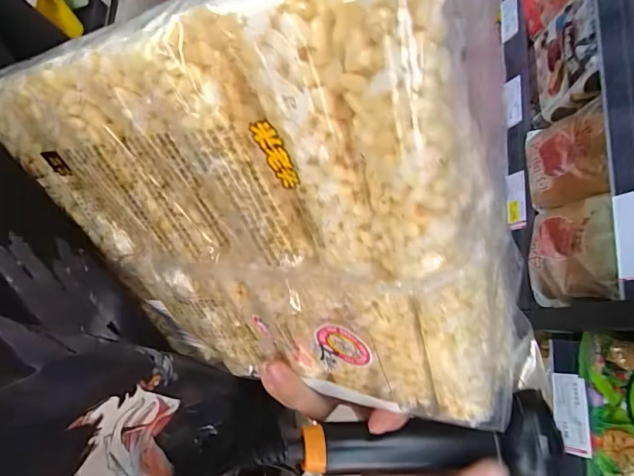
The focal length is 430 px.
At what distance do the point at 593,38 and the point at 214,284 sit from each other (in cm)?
67.3

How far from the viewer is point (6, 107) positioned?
0.659 ft

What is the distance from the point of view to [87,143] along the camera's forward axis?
187 millimetres

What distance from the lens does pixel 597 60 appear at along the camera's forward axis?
23.75 inches

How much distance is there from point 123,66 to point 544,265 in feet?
2.13

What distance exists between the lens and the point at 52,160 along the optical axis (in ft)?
0.68

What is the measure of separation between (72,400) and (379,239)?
170 mm

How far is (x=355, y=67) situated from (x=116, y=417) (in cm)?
22.9

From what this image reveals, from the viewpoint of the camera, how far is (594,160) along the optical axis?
587 mm

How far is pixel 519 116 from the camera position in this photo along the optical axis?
78.6 centimetres

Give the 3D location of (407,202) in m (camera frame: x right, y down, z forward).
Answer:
(0.028, -0.011, 0.134)

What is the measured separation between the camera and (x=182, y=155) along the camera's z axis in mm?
162

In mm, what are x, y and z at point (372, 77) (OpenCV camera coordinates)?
(15, -43, 115)

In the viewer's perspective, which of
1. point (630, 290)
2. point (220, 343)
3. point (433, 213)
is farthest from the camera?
point (630, 290)

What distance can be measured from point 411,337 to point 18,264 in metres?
0.18

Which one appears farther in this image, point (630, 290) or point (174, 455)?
point (630, 290)

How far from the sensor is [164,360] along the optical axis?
0.26 metres

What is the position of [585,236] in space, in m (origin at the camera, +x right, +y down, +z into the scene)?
(0.358, -0.002, 0.576)

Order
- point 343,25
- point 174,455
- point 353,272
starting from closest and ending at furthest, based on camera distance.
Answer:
point 343,25
point 353,272
point 174,455

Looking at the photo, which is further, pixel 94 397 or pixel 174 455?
pixel 174 455

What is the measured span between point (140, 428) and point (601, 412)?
1.764 ft

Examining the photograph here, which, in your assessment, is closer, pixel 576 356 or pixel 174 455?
pixel 174 455

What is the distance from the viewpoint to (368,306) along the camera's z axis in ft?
0.61
